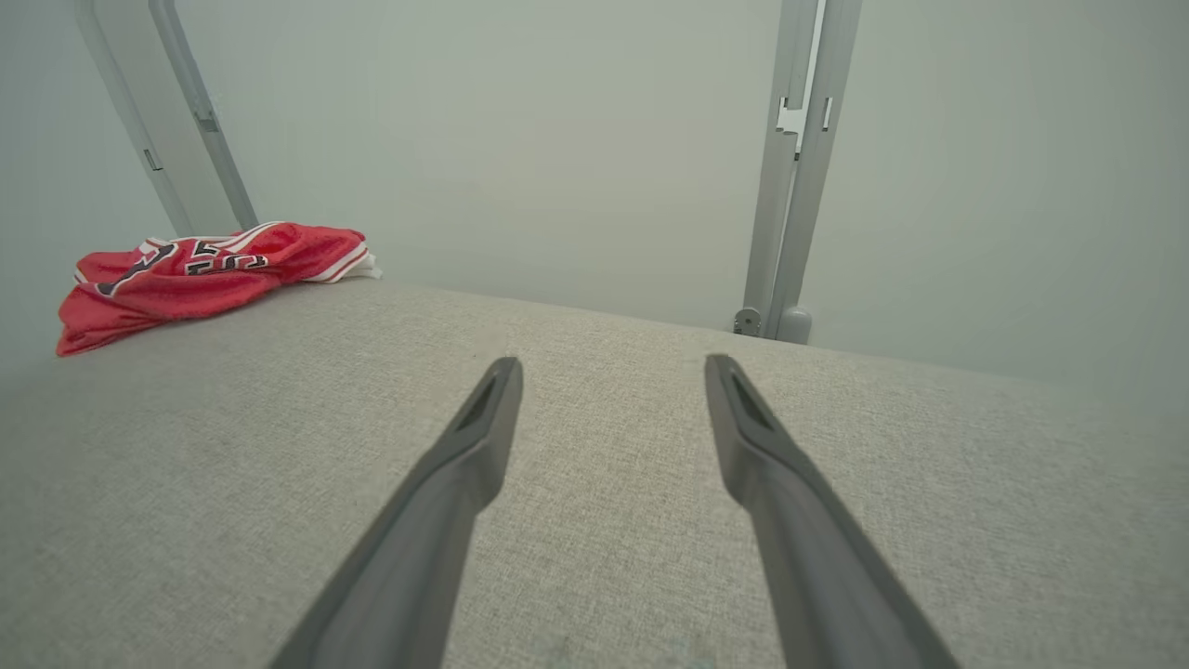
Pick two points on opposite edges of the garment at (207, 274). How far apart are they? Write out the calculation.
Physical size ≈ 7.1 cm
Endpoints: (198, 237), (218, 314)
Size in pixels = √((218 − 198)² + (314 − 237)²) = 80 px
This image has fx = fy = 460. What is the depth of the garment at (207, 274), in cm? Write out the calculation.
Distance = focal length × physical size ÷ size in pixels = 460 × 7.1 ÷ 80 = 40.8 cm
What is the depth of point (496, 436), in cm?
8.5
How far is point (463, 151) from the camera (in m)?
0.682
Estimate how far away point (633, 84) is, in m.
0.555
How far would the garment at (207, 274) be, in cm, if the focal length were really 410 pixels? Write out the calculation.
Distance = focal length × physical size ÷ size in pixels = 410 × 7.1 ÷ 80 = 36.4 cm
